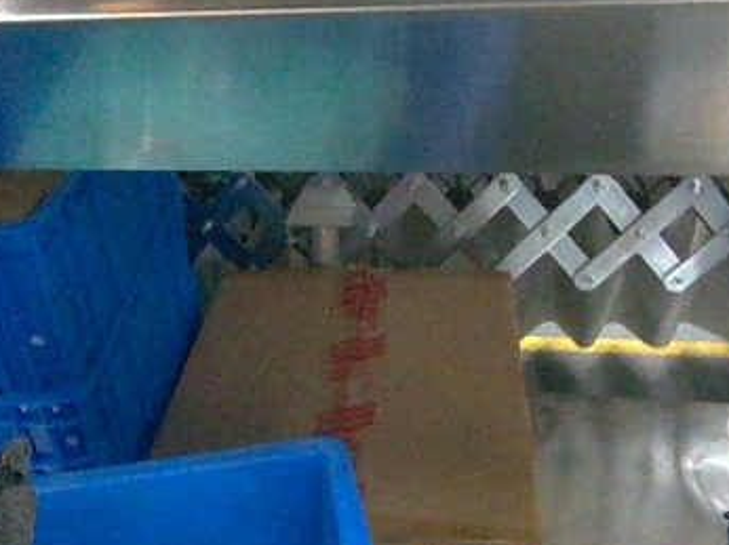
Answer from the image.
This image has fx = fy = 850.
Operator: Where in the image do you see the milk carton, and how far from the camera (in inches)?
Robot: no milk carton in this image
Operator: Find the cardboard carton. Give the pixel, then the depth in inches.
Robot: (418, 402), 34.6 inches
